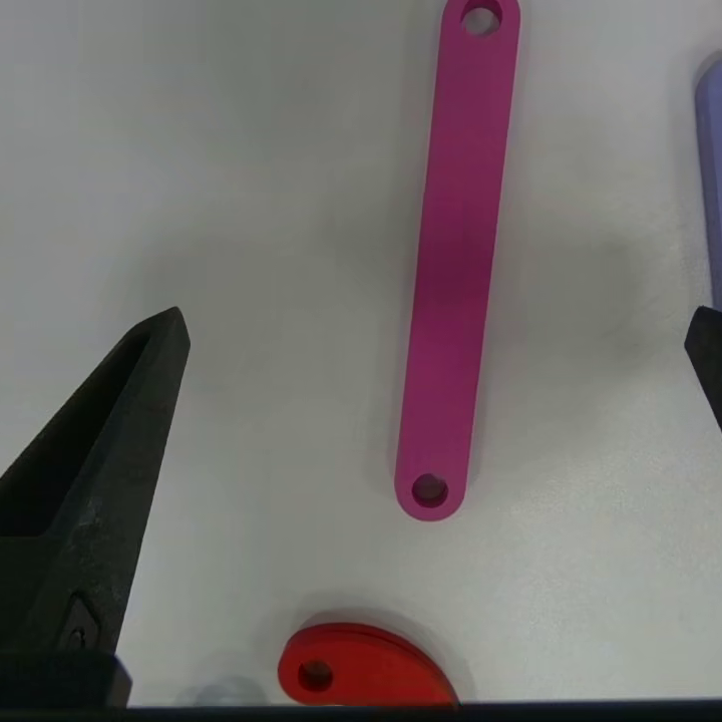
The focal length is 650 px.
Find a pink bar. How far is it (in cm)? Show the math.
Position in the image: (476, 56)
Endpoints: (418, 254), (491, 262)
Apparent size = √((491 − 418)² + (262 − 254)²) = 73 px
True size ≈ 1.7 cm
Depth = focal length × true size ÷ apparent size = 650 × 1.7 ÷ 73 = 15.1 cm
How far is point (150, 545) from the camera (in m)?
0.18
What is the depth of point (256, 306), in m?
0.17
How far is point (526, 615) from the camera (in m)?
0.17
